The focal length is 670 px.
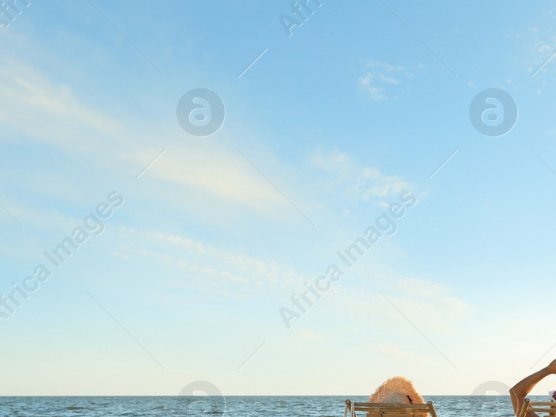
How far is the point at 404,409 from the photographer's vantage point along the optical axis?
19.8 feet

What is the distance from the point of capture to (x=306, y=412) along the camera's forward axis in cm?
3527

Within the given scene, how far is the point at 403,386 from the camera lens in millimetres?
6389

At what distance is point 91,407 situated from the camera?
157 ft

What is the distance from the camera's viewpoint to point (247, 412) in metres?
36.9

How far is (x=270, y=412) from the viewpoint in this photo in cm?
3701

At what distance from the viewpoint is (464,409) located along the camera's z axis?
152ft
